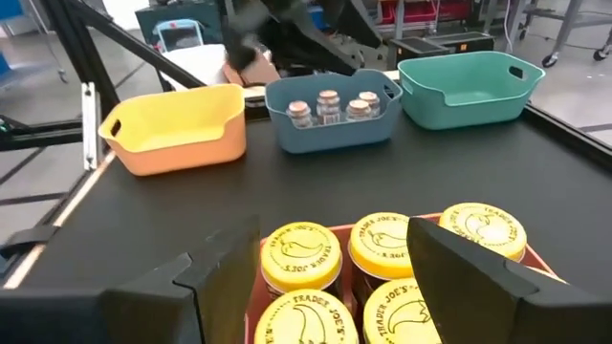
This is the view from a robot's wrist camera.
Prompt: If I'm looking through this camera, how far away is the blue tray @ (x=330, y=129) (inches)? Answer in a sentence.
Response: I'd say 18.0 inches.

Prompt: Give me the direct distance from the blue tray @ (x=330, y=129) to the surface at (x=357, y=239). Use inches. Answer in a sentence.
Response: That's roughly 11.3 inches.

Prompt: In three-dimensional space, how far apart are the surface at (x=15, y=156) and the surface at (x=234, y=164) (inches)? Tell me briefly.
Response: Roughly 109.3 inches.

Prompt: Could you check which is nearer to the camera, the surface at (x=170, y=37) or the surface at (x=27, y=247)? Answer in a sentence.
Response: The closer one is the surface at (x=27, y=247).

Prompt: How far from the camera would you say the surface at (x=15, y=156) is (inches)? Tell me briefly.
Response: 90.8 inches or so.

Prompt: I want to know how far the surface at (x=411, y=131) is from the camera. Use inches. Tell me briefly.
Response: About 20.4 inches from the camera.

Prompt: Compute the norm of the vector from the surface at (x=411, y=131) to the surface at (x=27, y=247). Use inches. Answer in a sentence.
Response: I get 21.8 inches.

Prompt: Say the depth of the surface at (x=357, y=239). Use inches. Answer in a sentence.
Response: The camera is 7.4 inches from the surface at (x=357, y=239).

